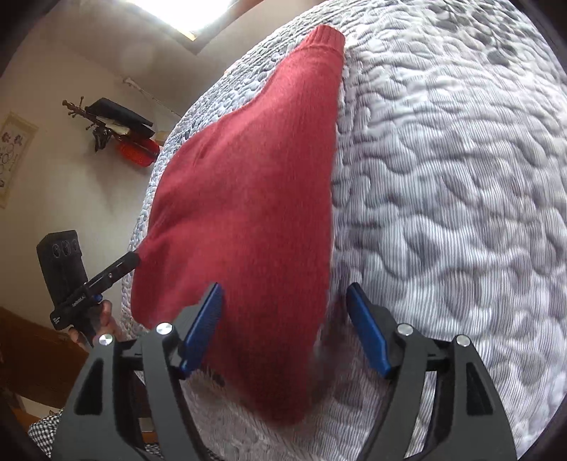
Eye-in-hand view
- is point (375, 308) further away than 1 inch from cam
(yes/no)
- yes
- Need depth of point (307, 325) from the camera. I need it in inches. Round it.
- I'd estimate 4 inches.
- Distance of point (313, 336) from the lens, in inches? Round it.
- Approximately 4 inches.
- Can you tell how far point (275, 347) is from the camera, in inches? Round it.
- Maybe 4 inches.
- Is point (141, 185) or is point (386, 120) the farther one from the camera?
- I think point (141, 185).
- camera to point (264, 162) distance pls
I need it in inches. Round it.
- About 5 inches.
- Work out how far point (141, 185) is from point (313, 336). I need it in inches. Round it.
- Approximately 100 inches.
